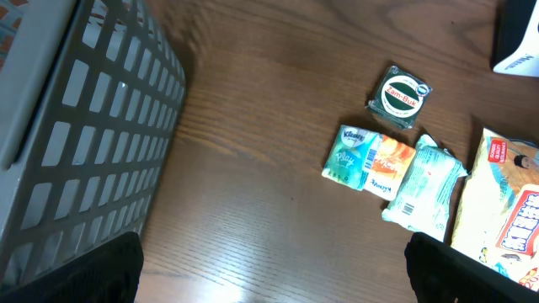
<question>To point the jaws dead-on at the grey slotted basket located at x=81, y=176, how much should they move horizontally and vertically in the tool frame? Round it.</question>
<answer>left 5 in and down 1 in</answer>
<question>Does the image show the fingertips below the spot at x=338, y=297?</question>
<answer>no</answer>
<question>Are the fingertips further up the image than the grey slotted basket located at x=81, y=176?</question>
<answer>no</answer>
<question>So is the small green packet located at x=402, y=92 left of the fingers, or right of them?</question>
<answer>right</answer>
